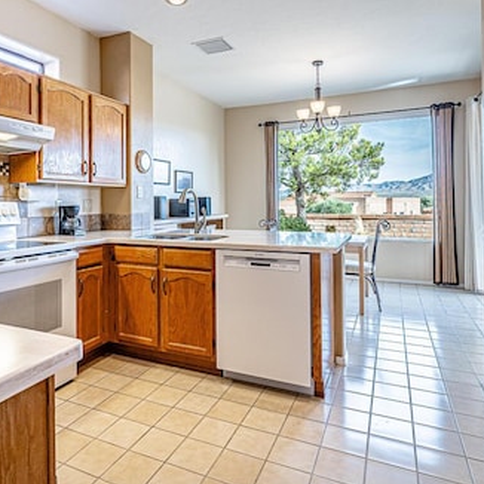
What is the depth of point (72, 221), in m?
3.184
